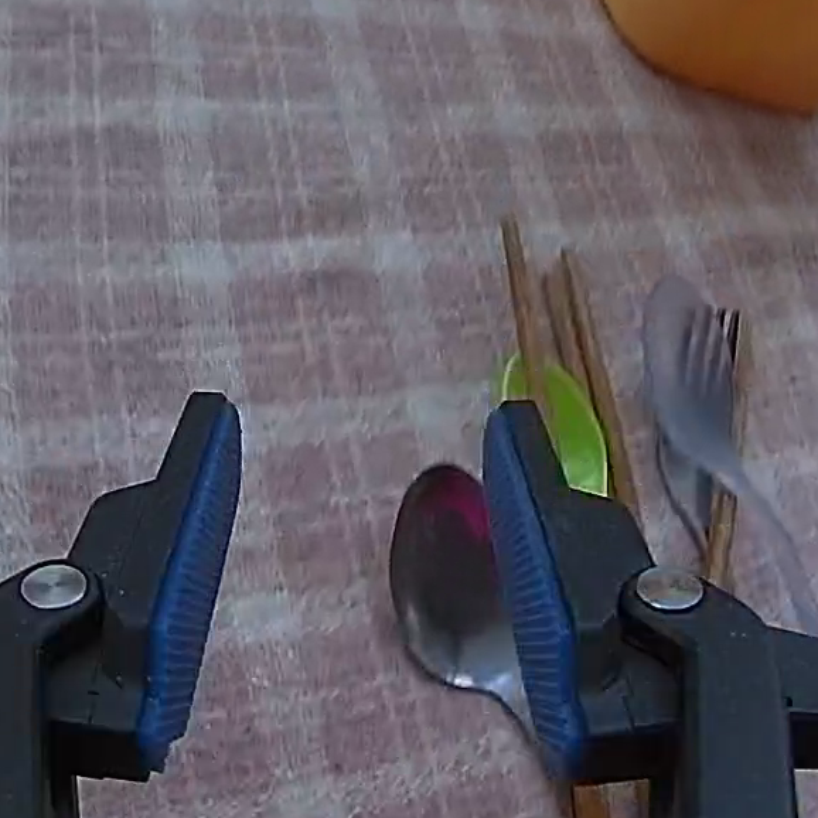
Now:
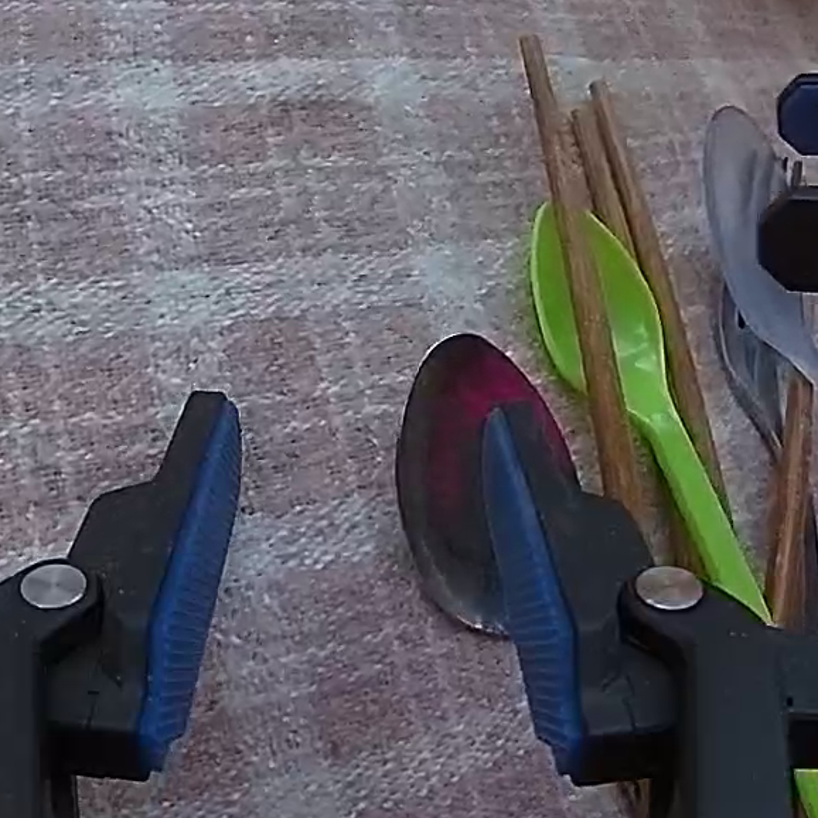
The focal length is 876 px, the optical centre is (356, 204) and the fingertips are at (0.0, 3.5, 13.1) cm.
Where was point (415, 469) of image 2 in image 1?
[404, 557]
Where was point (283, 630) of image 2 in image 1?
[301, 677]
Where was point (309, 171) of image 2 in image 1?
[328, 330]
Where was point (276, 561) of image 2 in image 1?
[296, 626]
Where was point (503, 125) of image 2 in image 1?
[485, 287]
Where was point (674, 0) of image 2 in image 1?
[642, 163]
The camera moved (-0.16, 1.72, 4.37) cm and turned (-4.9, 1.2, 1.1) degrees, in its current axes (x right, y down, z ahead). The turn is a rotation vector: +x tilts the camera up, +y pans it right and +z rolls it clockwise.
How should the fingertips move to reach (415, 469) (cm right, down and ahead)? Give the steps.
In image 1: (404, 557)
Lens distortion: too large to triangulate
Depth by eye ≈ 13.1 cm
Right of the camera = (x − centre x) × depth ÷ focal length = (415 − 356) × 13.1 ÷ 876 = 0.9 cm
Down from the camera = (y − centre y) × depth ÷ focal length = (469 − 204) × 13.1 ÷ 876 = 4.0 cm
Offset = (right, down, depth) − fingertips = (0.9, 4.0, 13.1) − (0.0, 3.5, 13.1) = (0.9, 0.5, 0.0) cm
If I closed now, would that point be between the fingertips? yes
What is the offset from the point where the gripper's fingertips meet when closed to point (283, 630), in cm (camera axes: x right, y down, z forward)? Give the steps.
In image 1: (301, 677)
Lens distortion: too large to triangulate
Depth by eye ≈ 11.5 cm
Right of the camera ≈ -1.0 cm
Down from the camera ≈ 6.1 cm
Offset = (right, down, depth) − fingertips = (-1.0, 6.1, 11.5) − (0.0, 3.5, 13.1) = (-1.0, 2.6, -1.6) cm
If I closed now, would that point be between the fingertips? no
